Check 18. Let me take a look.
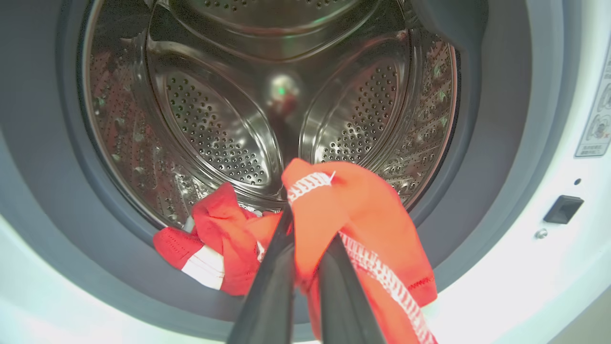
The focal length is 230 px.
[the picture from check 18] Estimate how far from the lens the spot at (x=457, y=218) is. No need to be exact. 182 millimeters
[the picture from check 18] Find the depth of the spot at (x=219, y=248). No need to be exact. 198 millimeters
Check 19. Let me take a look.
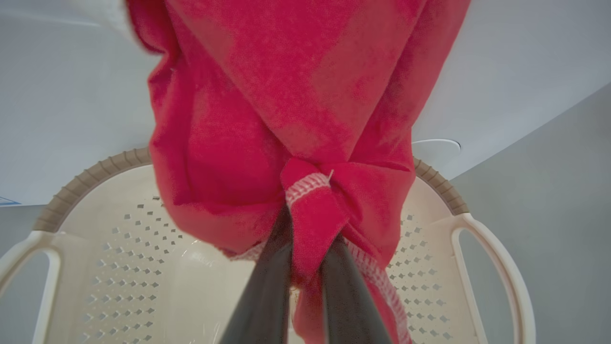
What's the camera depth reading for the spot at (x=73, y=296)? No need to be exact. 148 millimeters
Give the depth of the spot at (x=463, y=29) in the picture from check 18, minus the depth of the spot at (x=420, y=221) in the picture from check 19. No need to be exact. -45 millimeters
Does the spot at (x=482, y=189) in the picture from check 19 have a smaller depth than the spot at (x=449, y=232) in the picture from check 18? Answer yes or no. no
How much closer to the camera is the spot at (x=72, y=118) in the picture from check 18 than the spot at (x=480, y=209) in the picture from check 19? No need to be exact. 207 millimeters
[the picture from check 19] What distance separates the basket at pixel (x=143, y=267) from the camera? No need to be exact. 210 millimeters
